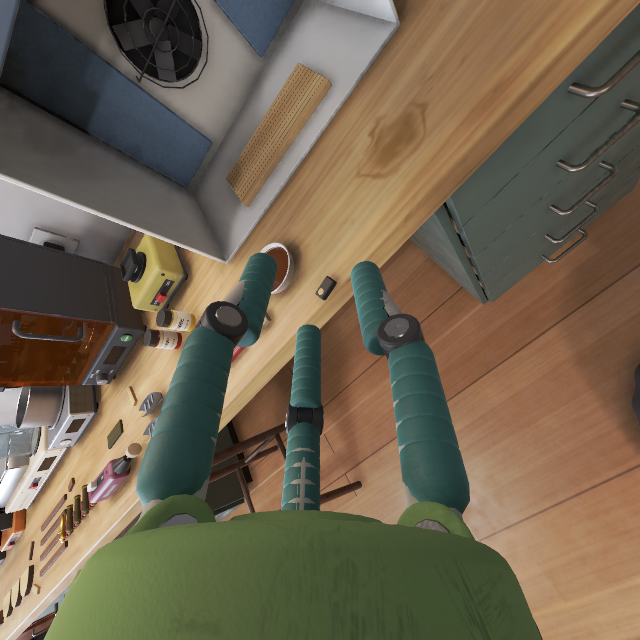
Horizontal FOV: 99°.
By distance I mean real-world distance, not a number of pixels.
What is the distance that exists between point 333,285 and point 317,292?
21mm

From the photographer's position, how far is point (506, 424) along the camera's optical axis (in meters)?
0.89

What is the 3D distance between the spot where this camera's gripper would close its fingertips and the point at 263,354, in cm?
25.4

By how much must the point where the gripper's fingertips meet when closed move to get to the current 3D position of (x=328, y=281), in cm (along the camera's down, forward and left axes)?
(-3.8, 18.2, -1.4)

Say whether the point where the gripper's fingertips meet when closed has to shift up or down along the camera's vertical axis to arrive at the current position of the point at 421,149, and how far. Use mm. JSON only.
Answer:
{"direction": "up", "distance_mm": 168}

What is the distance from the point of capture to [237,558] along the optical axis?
0.03m

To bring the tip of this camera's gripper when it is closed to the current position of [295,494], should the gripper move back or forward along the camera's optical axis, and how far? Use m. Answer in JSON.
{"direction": "back", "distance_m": 0.035}

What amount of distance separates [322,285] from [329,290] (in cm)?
1.1

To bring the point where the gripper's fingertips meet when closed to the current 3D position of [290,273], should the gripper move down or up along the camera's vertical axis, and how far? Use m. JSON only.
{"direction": "up", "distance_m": 0.053}

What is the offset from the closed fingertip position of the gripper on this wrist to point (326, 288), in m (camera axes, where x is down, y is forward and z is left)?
(-0.030, 0.182, -0.011)

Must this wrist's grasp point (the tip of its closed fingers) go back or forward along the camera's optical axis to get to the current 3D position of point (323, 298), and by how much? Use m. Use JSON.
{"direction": "forward", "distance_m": 0.184}

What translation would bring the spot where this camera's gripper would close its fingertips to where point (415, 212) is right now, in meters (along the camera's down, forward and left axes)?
(-0.105, 0.154, -0.103)

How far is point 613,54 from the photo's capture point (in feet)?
1.04

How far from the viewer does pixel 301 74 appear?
0.39m

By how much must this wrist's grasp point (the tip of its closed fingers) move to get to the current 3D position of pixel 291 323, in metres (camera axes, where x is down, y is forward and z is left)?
(0.010, 0.217, 0.032)

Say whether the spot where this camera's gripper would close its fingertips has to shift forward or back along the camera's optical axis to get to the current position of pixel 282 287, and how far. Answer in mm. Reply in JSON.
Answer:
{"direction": "forward", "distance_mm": 224}

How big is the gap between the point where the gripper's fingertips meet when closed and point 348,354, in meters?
1.16

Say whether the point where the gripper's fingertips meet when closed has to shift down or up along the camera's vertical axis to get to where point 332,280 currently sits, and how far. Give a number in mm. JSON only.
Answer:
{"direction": "up", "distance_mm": 39}

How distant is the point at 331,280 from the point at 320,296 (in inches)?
0.88

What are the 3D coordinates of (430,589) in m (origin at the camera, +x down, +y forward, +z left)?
(0.031, 0.031, -0.013)
